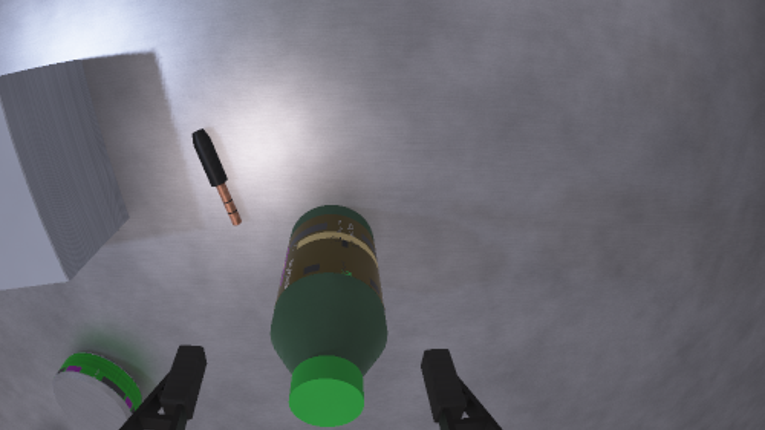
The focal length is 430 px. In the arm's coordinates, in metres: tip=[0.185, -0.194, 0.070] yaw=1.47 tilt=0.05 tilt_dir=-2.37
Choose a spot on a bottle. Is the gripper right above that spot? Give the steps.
Bottle: pixel (329, 314)
Spot straight below the gripper: (326, 188)
Offset right in the image ≈ 0.005 m
Offset up in the image ≈ -0.017 m
Image right, in the arm's axes = (cos(yaw), sin(yaw)) = (cos(1.47), sin(1.47)) = (0.101, 0.995)
Image up, in the arm's axes = (-sin(yaw), cos(yaw)) = (-0.995, 0.101)
Move = offset right × image right + offset up × image up = 0.005 × (0.101, 0.995) + (-0.017) × (-0.995, 0.101) = (0.017, 0.003) m
Goal = tip + move = (0.185, -0.194) + (0.017, 0.003) = (0.202, -0.191) m
Distance to move = √(0.017² + 0.003²) = 0.017 m
Lined up (within 0.02 m)? 0.017 < 0.02, so yes
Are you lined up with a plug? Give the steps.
Plug: pixel (214, 172)
Spot straight below the gripper: (326, 188)
Offset right in the image ≈ -0.068 m
Offset up in the image ≈ 0.013 m
Image right, in the arm's axes = (cos(yaw), sin(yaw)) = (cos(1.47), sin(1.47)) = (0.101, 0.995)
Image up, in the arm's axes = (-sin(yaw), cos(yaw)) = (-0.995, 0.101)
Move = offset right × image right + offset up × image up = -0.068 × (0.101, 0.995) + 0.013 × (-0.995, 0.101) = (-0.020, -0.066) m
Goal = tip + move = (0.185, -0.194) + (-0.020, -0.066) = (0.165, -0.260) m
Distance to move = √((-0.020)² + (-0.066)²) = 0.069 m
Lined up (within 0.02 m)? 0.069 ≥ 0.02, so no
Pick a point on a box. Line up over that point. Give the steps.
Box: pixel (14, 181)
Spot straight below the gripper: (326, 188)
Offset right in the image ≈ -0.157 m
Offset up in the image ≈ 0.034 m
Image right, in the arm's axes = (cos(yaw), sin(yaw)) = (cos(1.47), sin(1.47)) = (0.101, 0.995)
Image up, in the arm's axes = (-sin(yaw), cos(yaw)) = (-0.995, 0.101)
Move = offset right × image right + offset up × image up = -0.157 × (0.101, 0.995) + 0.034 × (-0.995, 0.101) = (-0.050, -0.153) m
Goal = tip + move = (0.185, -0.194) + (-0.050, -0.153) = (0.135, -0.347) m
Distance to move = √((-0.050)² + (-0.153)²) = 0.161 m
Lined up to begin with (within 0.02 m)? 0.161 ≥ 0.02, so no
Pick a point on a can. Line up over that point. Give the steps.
Can: pixel (95, 392)
Spot straight below the gripper: (326, 188)
Offset right in the image ≈ -0.193 m
Offset up in the image ≈ -0.174 m
Image right, in the arm's axes = (cos(yaw), sin(yaw)) = (cos(1.47), sin(1.47)) = (0.101, 0.995)
Image up, in the arm's axes = (-sin(yaw), cos(yaw)) = (-0.995, 0.101)
Move = offset right × image right + offset up × image up = -0.193 × (0.101, 0.995) + (-0.174) × (-0.995, 0.101) = (0.154, -0.210) m
Goal = tip + move = (0.185, -0.194) + (0.154, -0.210) = (0.339, -0.404) m
Distance to move = √(0.154² + (-0.210)²) = 0.260 m
Lined up to begin with (within 0.02 m)? 0.260 ≥ 0.02, so no
